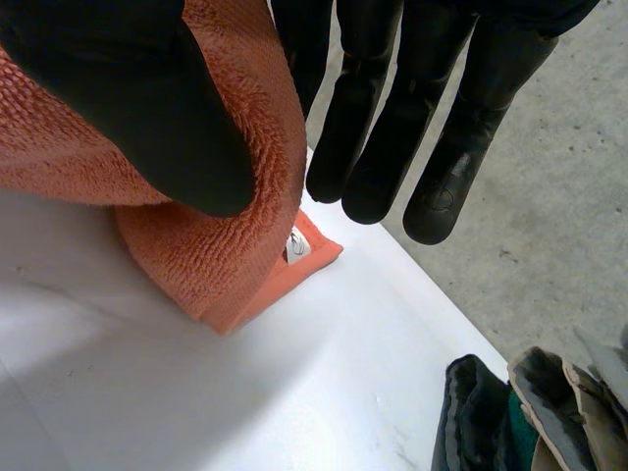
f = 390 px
Distance of the surface at <135, 318> from the lens?
A: 10.2 centimetres
B: 18.2 centimetres
=> B
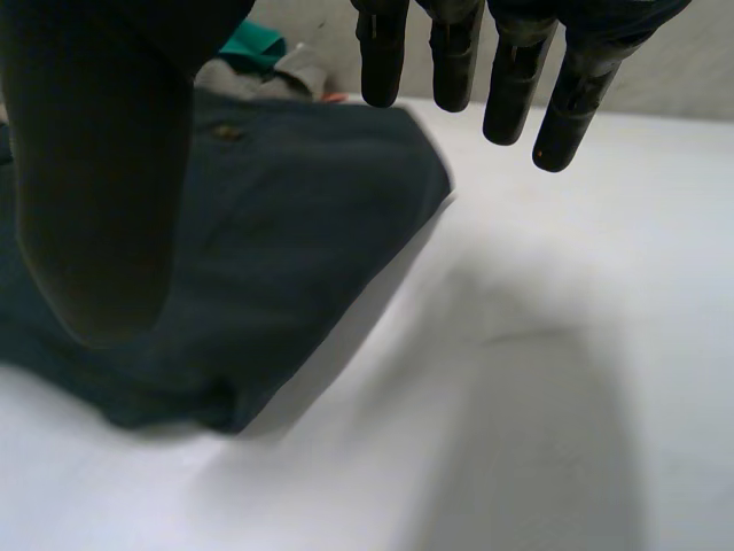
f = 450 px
Distance of the surface at <541, 210> from the lens?
A: 56.6 centimetres
B: 30.1 centimetres
=> B
